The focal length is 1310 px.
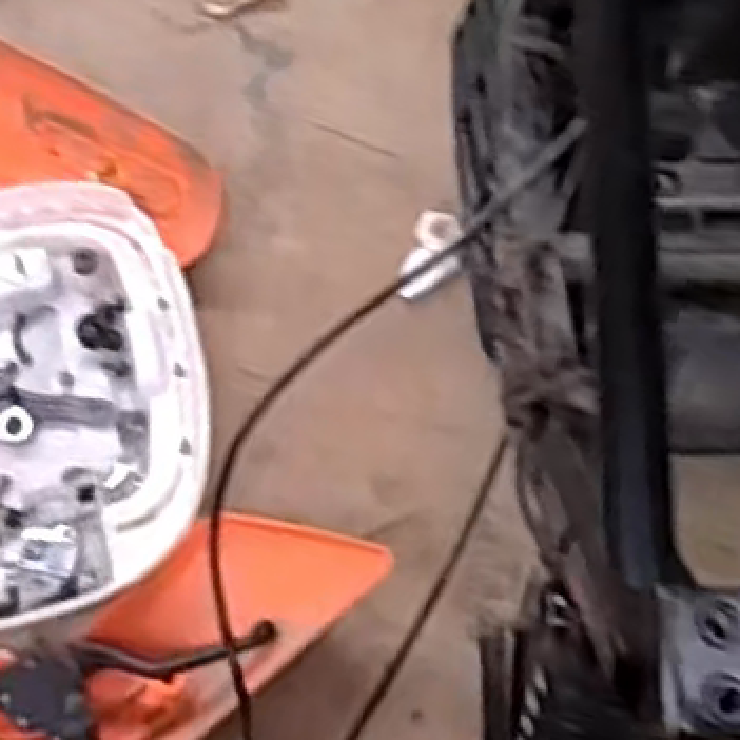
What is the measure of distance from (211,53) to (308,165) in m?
0.172

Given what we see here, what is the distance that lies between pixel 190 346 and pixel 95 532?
0.152 metres

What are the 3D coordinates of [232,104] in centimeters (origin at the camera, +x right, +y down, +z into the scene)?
(-12.1, -23.5, 113.5)

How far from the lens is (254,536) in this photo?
2.679 feet

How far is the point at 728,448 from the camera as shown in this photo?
0.684m

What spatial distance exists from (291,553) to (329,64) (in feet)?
1.717

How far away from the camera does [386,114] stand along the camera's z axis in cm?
111.9

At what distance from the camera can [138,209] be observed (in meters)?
1.024

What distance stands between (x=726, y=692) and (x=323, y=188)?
31.88 inches

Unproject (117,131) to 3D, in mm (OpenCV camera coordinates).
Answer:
(-215, -202, 1086)

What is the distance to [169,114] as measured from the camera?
44.51 inches

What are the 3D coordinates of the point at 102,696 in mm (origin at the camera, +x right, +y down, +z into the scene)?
(-161, 195, 793)

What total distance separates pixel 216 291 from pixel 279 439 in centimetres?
15.7

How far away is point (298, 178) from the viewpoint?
108.3 centimetres

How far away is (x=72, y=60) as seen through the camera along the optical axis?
1.165 m

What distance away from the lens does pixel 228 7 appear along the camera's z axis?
3.941 feet

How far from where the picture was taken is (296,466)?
90.9 cm
